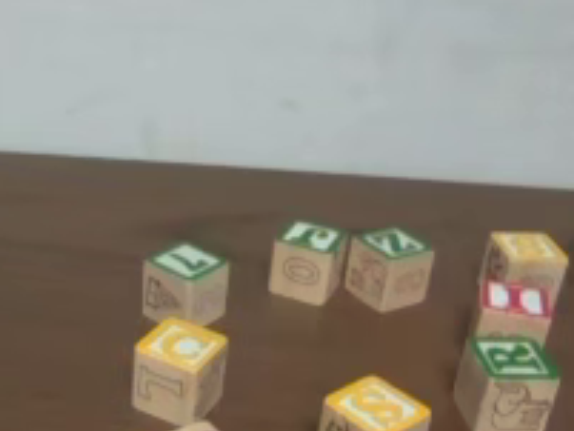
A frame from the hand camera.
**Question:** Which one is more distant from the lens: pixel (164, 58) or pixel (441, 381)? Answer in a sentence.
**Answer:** The more distant is pixel (164, 58).

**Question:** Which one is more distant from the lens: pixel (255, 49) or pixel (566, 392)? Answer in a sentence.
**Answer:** The more distant is pixel (255, 49).

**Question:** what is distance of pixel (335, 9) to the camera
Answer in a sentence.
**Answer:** That's 59.2 cm.

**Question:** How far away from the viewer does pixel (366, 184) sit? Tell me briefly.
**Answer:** Estimated at 62.1 cm.

